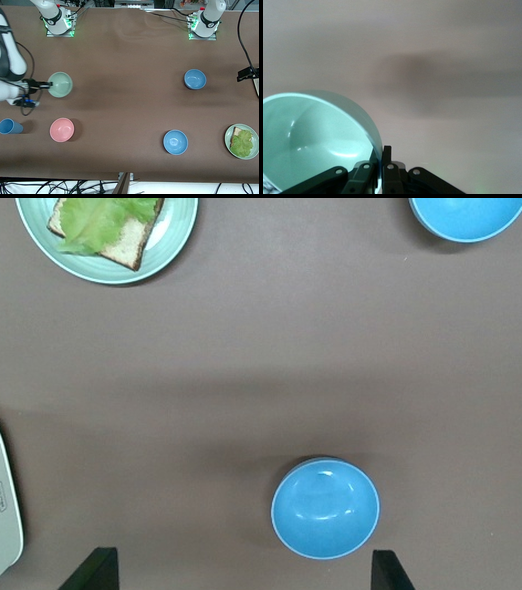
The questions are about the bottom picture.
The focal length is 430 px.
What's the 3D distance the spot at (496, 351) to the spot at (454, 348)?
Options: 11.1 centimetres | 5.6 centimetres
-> 5.6 centimetres
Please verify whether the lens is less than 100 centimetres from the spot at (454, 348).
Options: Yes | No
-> Yes
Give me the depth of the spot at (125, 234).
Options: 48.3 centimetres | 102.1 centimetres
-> 48.3 centimetres
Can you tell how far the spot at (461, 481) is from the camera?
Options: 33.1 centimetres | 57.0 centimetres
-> 57.0 centimetres
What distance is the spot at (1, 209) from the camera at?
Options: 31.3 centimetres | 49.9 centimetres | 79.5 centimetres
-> 49.9 centimetres
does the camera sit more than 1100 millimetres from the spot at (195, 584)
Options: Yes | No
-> No
